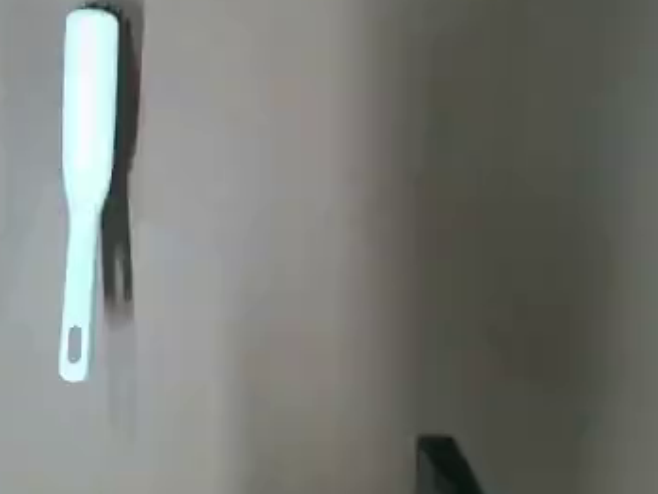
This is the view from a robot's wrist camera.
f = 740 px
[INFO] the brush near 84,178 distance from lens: 56.3 centimetres.
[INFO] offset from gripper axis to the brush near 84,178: 12.1 centimetres left and 2.2 centimetres up.
